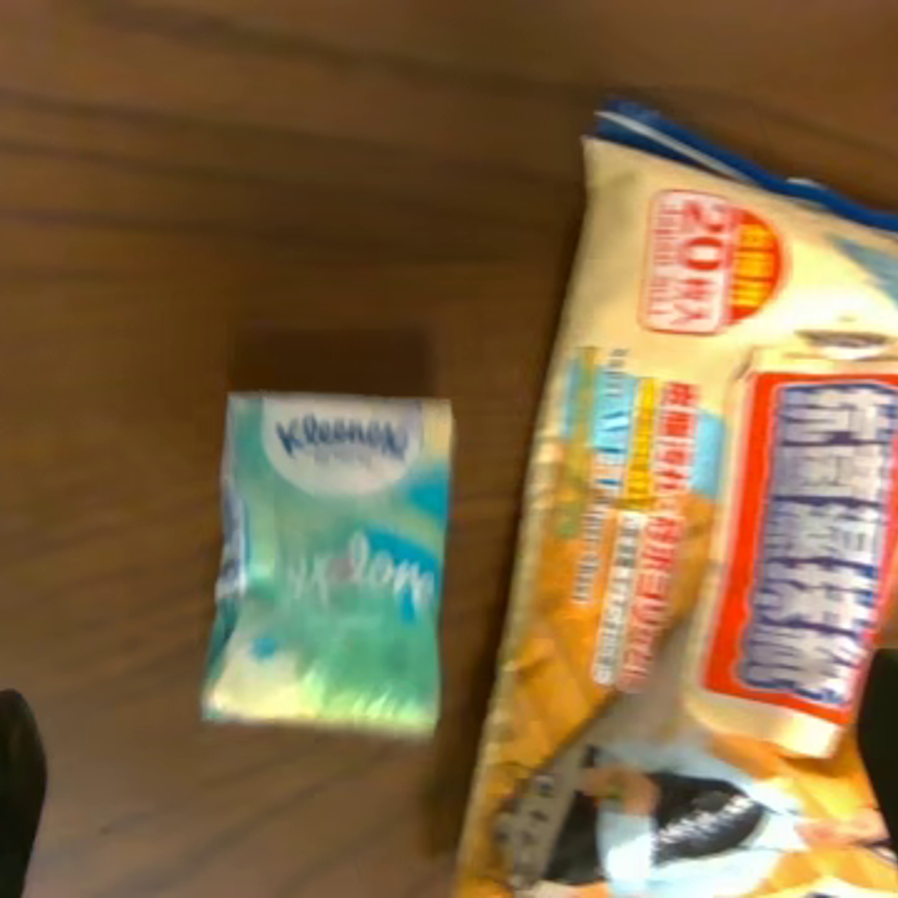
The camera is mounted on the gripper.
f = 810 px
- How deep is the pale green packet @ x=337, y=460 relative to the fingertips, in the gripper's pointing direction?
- Close to 3.9 in.
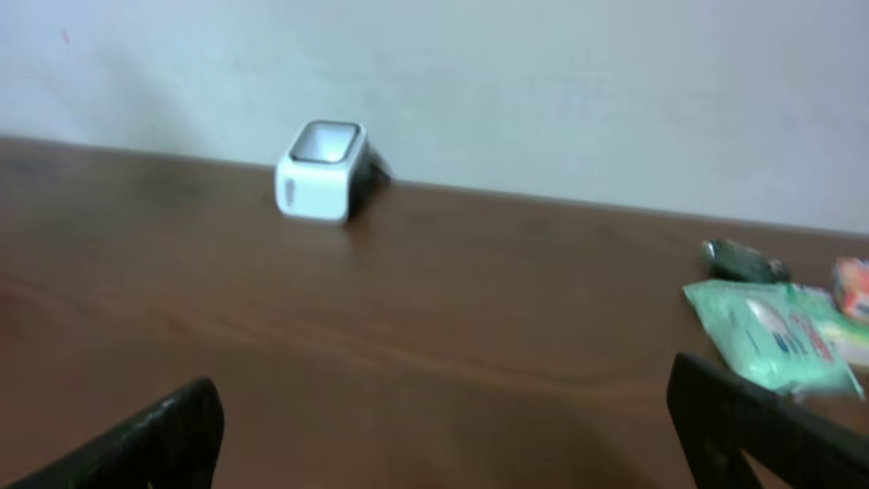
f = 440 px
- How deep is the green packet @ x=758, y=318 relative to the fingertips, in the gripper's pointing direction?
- Close to 8.6 in.
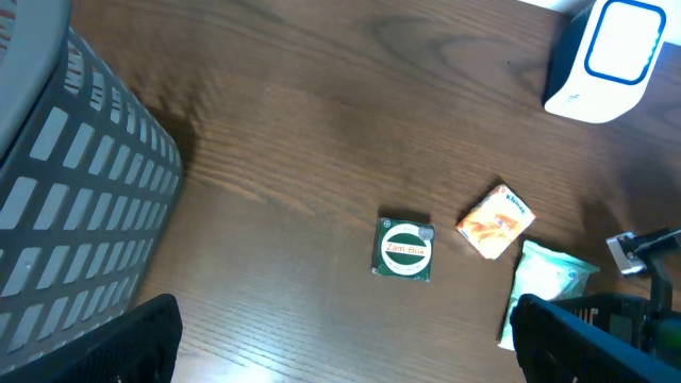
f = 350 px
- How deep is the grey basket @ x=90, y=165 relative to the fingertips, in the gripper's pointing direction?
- Close to 4.8 in.
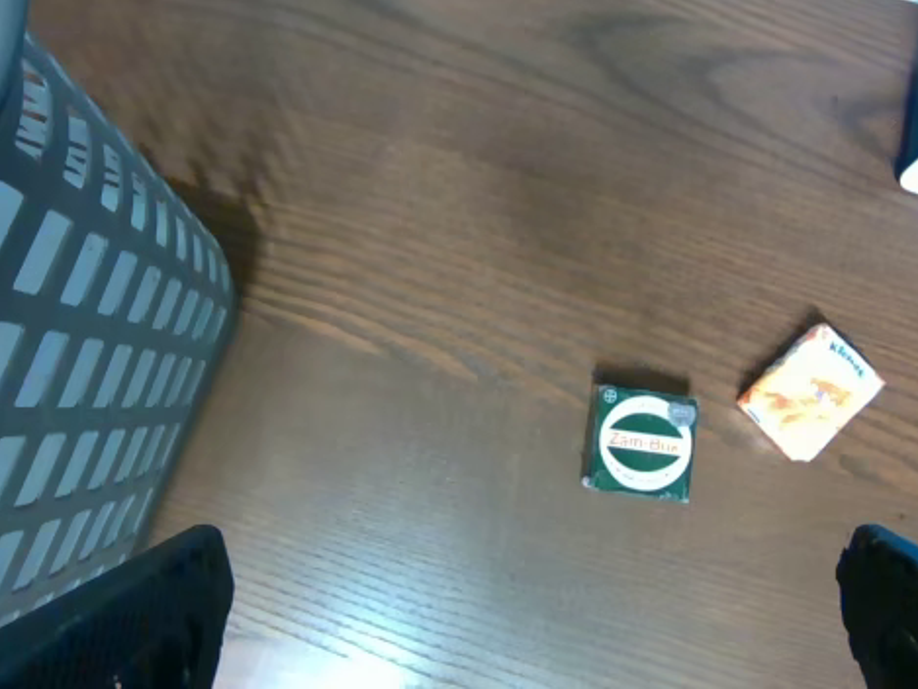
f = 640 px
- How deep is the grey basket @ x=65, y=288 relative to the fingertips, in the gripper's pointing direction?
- Close to 4.8 in.
